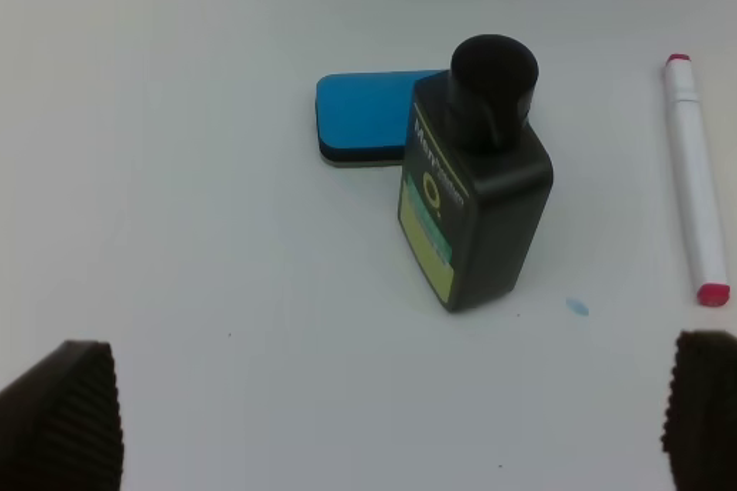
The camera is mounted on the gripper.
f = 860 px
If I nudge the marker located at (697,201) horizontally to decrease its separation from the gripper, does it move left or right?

Left.

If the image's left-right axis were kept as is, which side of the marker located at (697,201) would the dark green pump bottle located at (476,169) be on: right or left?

Left.

